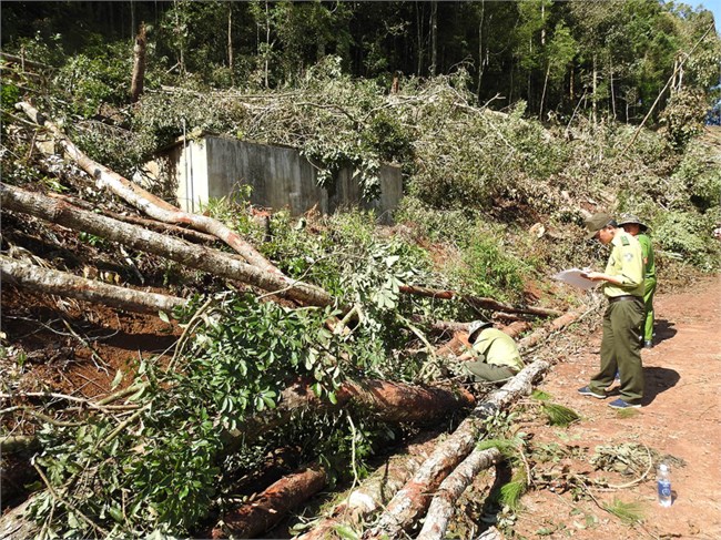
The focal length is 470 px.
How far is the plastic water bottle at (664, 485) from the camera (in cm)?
304.1
